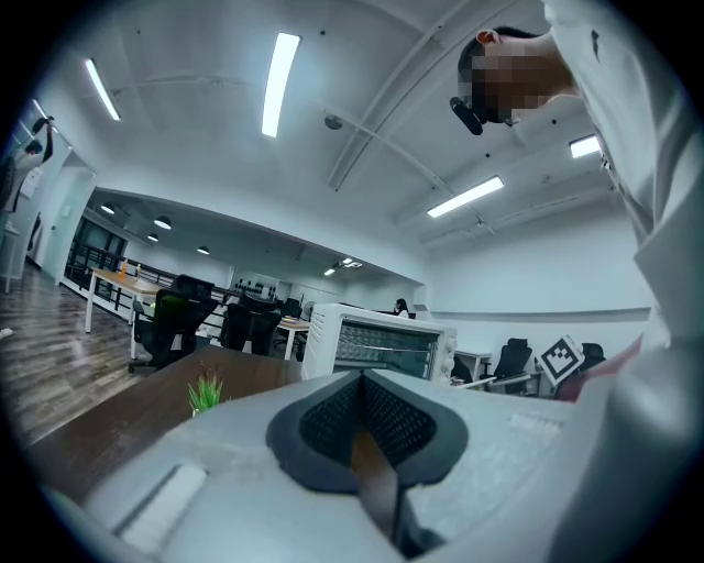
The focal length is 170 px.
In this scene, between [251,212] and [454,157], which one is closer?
[454,157]

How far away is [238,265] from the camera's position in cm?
368.3

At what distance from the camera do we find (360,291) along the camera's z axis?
4914mm

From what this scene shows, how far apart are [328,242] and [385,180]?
58.92 inches

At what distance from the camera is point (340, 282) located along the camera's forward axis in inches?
185.89

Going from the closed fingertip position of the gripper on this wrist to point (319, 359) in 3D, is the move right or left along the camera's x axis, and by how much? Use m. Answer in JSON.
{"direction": "left", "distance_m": 0.079}

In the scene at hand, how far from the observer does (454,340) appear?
1.480ft

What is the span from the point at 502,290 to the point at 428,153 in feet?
8.086

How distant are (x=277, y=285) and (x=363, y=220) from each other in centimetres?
268.0

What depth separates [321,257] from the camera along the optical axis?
4.530m

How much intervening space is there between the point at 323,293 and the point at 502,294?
4033 mm

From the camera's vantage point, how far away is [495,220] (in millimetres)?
2283

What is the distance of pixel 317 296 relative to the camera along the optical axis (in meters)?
4.475

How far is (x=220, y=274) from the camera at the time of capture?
3.635m

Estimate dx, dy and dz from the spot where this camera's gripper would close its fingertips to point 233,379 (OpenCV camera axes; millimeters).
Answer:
(-356, 229, 271)

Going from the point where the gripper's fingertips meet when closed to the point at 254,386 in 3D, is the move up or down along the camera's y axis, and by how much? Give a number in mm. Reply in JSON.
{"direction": "down", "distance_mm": 242}

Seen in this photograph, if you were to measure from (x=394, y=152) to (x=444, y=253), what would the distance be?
2416 millimetres

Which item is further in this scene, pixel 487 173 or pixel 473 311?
pixel 473 311

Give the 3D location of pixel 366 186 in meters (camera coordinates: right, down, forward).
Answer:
(0.248, -1.800, 2.818)

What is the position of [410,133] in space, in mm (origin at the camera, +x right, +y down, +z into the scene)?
(745, -1947, 1656)

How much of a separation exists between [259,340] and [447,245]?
3.952 metres

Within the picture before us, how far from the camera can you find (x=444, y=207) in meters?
2.074

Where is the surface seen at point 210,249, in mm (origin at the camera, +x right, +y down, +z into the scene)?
(-3600, -862, 3385)

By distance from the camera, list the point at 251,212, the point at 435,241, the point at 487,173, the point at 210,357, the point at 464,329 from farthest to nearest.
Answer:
the point at 435,241 → the point at 464,329 → the point at 251,212 → the point at 487,173 → the point at 210,357

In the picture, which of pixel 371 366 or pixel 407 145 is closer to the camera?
pixel 371 366

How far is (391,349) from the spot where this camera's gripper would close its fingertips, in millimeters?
553

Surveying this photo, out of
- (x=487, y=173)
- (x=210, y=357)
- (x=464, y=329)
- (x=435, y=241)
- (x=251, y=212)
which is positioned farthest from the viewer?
(x=435, y=241)
